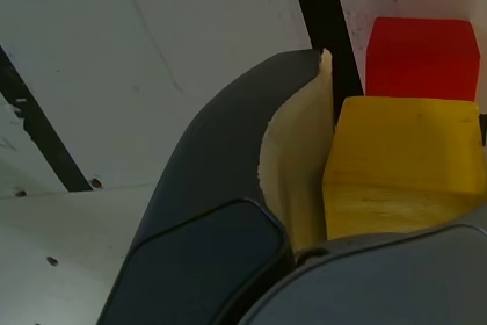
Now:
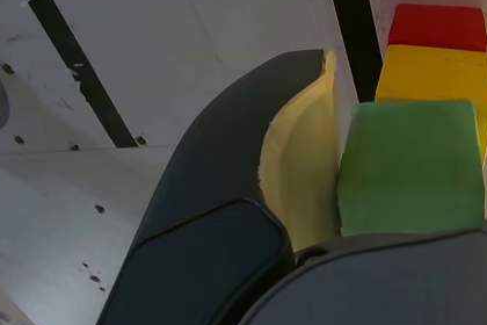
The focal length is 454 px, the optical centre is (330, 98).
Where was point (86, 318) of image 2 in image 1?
out of view
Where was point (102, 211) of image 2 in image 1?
[55, 264]
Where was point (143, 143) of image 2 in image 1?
[98, 186]
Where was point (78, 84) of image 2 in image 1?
[21, 121]
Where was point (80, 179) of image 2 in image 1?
[29, 229]
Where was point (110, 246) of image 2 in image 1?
[66, 303]
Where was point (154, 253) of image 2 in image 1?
on the gripper
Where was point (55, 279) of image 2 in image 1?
out of view
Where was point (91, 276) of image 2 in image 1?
out of view
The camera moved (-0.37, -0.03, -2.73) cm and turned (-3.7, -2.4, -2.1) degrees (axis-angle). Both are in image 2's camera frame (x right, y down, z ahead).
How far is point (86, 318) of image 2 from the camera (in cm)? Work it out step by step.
Match in image 1: out of view, so can't triangulate
Depth: about 50.6 cm
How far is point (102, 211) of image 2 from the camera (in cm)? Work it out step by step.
Match in image 1: (55, 264)
Lens distortion: small
Without the rotation = (55, 264) rotated by (3.7, 2.4, 2.1) degrees = (80, 219)
Disparity in x = 80 - 102 = -22 px
Pixels from centre = 80 - 330 = -250 px
Depth = (focal length * move right - pixels from centre * move ahead) / disparity = (454 * (-0.37) - (-250) * (-2.73)) / (-22) = (-167.98 - 682.5) / (-22) = -850.48 / (-22) = 38.7 cm
